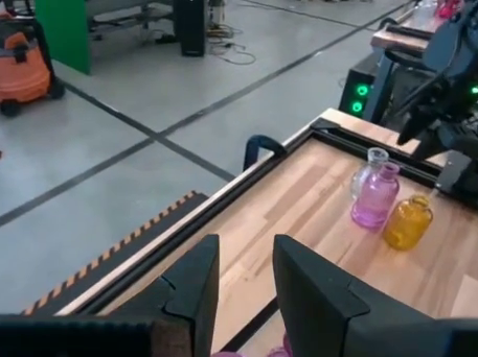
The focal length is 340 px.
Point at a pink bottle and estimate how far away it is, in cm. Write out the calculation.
Location: (377, 198)
Edges: (363, 226), (393, 163)
Apparent size = sqrt((393 - 363)^2 + (226 - 163)^2) = 70 px
Actual size: about 13.2 cm
Distance = focal length * actual size / apparent size = 340 * 13.2 / 70 = 64.1 cm
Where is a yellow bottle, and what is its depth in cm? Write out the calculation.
Location: (411, 217)
Edges: (392, 247), (424, 197)
Apparent size = sqrt((424 - 392)^2 + (247 - 197)^2) = 59 px
Actual size: about 10.5 cm
Distance = focal length * actual size / apparent size = 340 * 10.5 / 59 = 60.5 cm
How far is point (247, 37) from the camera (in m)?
4.168
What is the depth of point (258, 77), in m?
3.294
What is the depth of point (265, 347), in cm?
47.4
